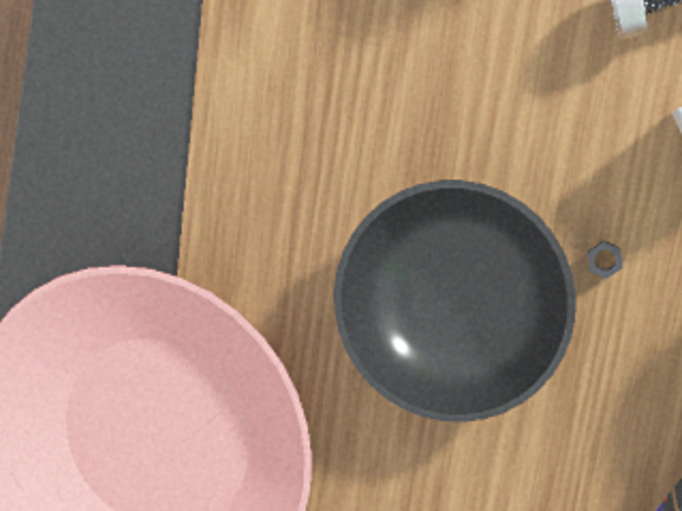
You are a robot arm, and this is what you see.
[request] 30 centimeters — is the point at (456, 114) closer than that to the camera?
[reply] no
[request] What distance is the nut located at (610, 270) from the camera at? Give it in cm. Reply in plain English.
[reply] From where the picture was taken, the nut located at (610, 270) is about 34.8 centimeters away.
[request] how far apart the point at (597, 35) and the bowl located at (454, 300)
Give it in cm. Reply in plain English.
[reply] distance from the point at (597, 35) to the bowl located at (454, 300) is roughly 11.7 centimeters
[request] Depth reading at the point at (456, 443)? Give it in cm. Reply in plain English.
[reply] The estimated depth of the point at (456, 443) from the camera is 38.2 centimeters.
